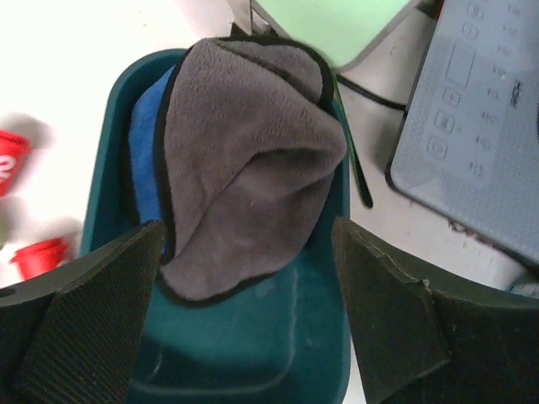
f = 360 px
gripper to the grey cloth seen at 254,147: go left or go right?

Right.

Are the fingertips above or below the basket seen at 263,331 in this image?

Above.

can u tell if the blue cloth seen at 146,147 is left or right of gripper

Left.

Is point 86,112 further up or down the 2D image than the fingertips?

Up.

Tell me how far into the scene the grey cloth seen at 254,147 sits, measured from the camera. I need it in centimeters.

23.8 cm.

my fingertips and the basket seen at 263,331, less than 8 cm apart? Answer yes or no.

No.

